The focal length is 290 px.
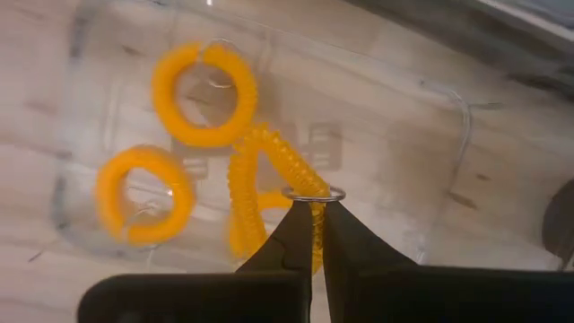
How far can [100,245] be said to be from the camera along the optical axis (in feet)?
0.553

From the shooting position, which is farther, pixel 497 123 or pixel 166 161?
pixel 497 123

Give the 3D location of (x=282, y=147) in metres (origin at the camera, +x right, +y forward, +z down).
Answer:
(0.000, 0.108, -0.006)

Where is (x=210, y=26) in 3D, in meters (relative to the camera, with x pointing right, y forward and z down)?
(-0.038, 0.149, -0.071)

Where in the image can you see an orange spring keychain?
[260,175]

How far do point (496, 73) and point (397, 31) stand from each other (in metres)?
0.069

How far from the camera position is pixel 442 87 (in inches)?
6.75

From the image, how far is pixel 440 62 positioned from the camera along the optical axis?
16.8 cm

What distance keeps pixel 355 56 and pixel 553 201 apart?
0.175 meters

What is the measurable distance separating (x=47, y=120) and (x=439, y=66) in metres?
0.218

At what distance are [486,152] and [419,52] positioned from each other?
80 mm

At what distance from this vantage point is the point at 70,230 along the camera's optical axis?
0.164 metres

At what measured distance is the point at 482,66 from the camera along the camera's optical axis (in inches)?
6.76

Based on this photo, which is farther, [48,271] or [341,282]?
[48,271]

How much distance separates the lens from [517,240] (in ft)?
0.669

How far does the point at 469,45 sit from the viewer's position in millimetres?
165

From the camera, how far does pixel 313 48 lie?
6.21 inches
